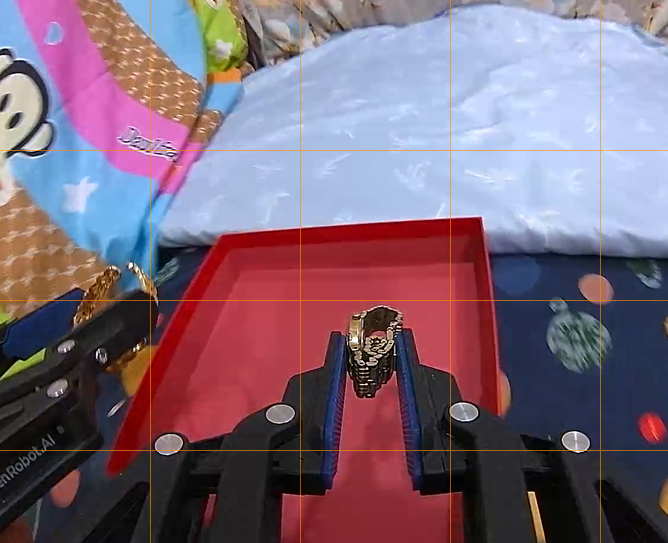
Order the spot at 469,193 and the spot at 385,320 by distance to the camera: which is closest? spot at 385,320
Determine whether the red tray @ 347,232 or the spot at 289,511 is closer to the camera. spot at 289,511
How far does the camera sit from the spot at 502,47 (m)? 0.619
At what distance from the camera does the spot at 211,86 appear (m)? 0.651
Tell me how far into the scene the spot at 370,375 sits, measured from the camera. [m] 0.118
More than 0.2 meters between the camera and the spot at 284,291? Yes
